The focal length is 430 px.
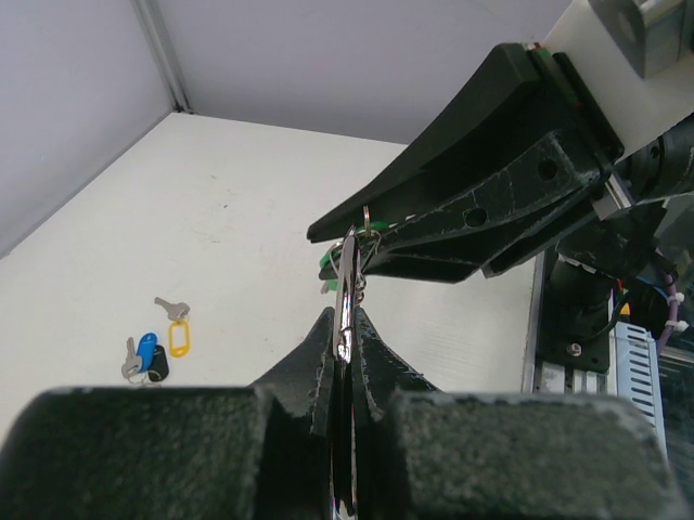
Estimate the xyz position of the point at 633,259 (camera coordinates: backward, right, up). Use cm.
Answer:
(-38.2, 26.0, 0.4)

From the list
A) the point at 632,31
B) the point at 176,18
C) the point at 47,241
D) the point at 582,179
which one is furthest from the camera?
the point at 176,18

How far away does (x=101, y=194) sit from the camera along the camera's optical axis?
26.77 inches

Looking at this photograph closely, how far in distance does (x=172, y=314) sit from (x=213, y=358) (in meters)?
0.085

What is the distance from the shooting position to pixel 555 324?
45.8cm

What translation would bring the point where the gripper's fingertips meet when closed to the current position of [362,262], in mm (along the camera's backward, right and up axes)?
(-50, 7, 19)

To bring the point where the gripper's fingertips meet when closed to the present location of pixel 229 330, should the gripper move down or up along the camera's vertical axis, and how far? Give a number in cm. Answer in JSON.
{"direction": "down", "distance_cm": 5.9}

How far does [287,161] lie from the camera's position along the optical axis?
700 millimetres

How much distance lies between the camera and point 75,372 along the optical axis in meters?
0.470

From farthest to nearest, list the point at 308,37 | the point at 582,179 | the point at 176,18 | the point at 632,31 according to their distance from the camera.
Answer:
1. the point at 176,18
2. the point at 308,37
3. the point at 582,179
4. the point at 632,31

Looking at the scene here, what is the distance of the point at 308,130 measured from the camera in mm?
760

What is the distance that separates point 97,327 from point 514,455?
57.3 centimetres

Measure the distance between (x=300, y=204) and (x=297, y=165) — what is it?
0.324 ft

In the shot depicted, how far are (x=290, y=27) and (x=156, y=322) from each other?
20.23 inches

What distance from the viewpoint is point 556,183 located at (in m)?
0.149

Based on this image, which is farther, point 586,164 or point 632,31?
point 586,164

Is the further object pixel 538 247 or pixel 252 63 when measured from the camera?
pixel 252 63

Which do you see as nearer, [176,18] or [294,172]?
[294,172]

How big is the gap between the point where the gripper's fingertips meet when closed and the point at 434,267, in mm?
86

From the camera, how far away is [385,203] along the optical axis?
7.90 inches

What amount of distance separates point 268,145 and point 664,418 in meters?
0.654

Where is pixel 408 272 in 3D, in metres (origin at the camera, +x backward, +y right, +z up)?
(-0.222, 0.032, -0.004)

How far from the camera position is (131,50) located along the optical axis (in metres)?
0.755

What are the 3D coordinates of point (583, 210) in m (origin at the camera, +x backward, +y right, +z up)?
(-0.171, 0.096, 0.022)

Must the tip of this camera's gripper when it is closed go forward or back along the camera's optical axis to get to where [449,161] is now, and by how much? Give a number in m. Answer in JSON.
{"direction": "forward", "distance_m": 0.033}

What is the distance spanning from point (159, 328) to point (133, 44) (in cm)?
55.9

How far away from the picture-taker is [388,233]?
0.191 metres
